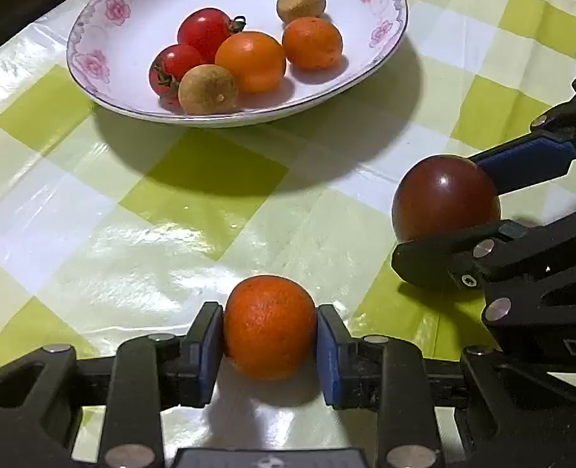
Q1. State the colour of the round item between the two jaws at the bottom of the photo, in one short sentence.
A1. It is orange.

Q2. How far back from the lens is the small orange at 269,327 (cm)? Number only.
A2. 13.2

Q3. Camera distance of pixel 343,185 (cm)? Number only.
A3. 20.4

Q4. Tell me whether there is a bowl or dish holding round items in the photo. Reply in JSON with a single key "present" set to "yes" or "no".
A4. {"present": "yes"}

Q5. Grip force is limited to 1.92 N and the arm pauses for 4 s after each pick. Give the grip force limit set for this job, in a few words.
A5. 1.92 N

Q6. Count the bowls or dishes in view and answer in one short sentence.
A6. There is one bowl in view.

